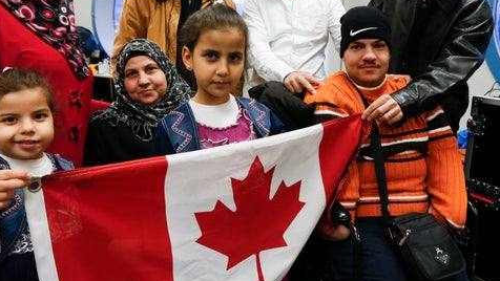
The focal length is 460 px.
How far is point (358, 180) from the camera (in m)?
1.554
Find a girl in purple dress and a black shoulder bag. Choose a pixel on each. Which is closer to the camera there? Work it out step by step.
Girl in purple dress: at (1, 223), depth: about 112.7 cm
Black shoulder bag: at (416, 230), depth: about 146.1 cm
Comparison: 112.7 < 146.1
Closer: girl in purple dress
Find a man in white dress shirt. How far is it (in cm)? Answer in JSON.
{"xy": [289, 17], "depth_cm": 218.6}
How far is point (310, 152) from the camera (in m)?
1.421
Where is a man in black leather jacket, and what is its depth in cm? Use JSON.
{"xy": [436, 23], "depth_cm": 182.3}
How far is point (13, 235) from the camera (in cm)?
113.8
